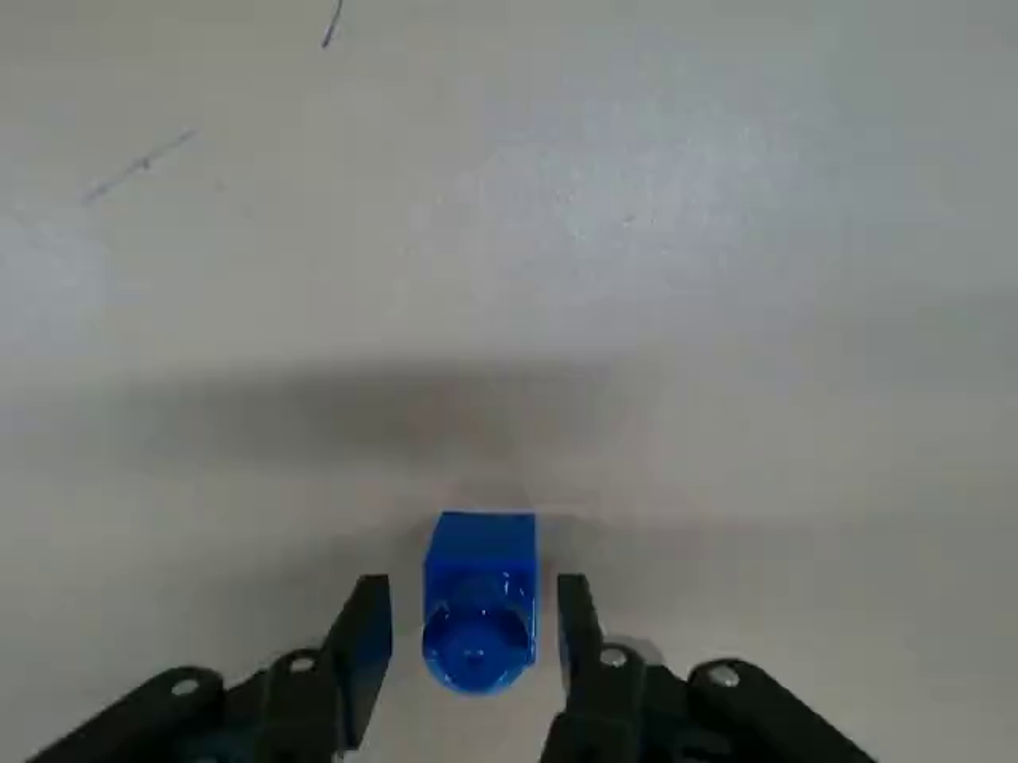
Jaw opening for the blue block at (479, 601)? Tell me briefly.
It's about 1.1 in across.
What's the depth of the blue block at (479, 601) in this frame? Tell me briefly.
About 5.8 in.
